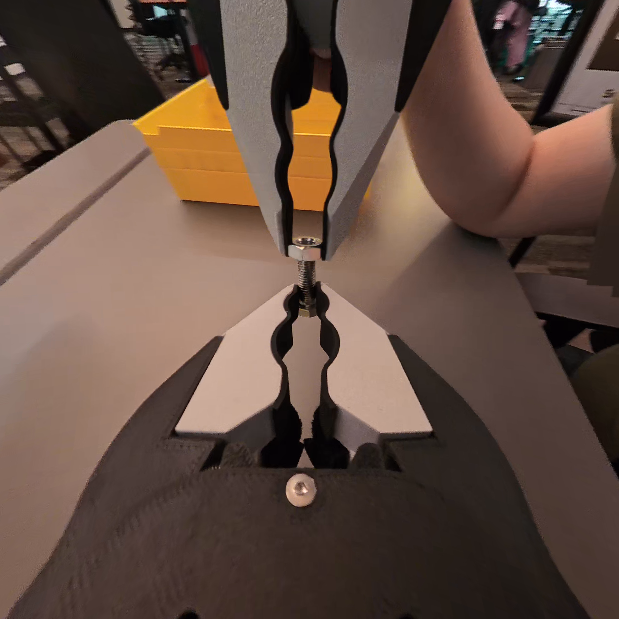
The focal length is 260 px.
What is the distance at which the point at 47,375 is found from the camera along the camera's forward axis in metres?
0.228

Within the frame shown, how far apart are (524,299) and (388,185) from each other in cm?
26.0

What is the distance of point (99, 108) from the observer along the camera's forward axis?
2.339 ft

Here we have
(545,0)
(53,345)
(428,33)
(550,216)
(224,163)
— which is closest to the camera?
(428,33)

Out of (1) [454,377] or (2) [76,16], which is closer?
(1) [454,377]

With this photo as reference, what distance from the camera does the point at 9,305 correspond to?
27.8cm

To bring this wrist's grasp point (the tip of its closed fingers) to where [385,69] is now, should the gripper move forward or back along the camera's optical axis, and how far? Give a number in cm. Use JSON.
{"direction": "back", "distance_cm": 6.1}

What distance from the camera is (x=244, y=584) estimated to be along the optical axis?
40 mm

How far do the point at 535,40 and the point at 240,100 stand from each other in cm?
544.3

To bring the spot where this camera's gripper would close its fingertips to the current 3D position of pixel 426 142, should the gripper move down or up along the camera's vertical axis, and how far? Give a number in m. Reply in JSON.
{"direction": "up", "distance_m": 0.141}

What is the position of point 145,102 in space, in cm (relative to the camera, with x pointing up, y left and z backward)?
(69.7, 55.2, -87.5)

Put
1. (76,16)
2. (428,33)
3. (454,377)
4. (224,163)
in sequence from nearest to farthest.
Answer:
(428,33) < (454,377) < (224,163) < (76,16)

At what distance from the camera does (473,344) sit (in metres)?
0.241

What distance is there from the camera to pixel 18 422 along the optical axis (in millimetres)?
204

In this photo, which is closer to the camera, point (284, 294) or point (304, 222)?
point (284, 294)

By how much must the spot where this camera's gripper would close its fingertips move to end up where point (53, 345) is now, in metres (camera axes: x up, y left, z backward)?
(-0.049, 0.243, -0.094)

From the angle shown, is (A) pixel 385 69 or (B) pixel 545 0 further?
(B) pixel 545 0

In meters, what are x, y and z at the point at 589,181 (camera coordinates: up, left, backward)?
(0.115, -0.251, -0.232)

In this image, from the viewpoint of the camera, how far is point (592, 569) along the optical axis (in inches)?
5.89

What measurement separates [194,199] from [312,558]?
1.450ft

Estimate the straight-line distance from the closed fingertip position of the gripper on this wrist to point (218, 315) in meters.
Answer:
0.148

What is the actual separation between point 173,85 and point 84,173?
420.3 centimetres

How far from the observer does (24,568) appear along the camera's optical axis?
0.154 meters

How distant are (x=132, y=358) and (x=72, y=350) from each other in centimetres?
6.1

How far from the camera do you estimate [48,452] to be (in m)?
0.191

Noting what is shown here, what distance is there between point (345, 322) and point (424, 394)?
0.039 m

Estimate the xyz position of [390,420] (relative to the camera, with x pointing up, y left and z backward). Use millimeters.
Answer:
(-29, -21, -67)
